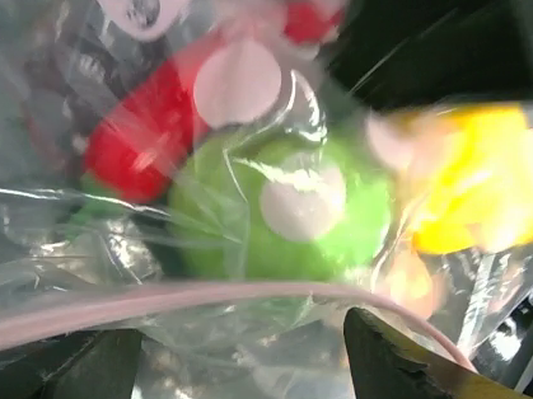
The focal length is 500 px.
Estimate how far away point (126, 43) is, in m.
0.191
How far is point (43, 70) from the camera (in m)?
0.176
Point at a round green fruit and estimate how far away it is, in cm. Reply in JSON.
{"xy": [283, 209], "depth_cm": 16.8}
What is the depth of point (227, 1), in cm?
19.9
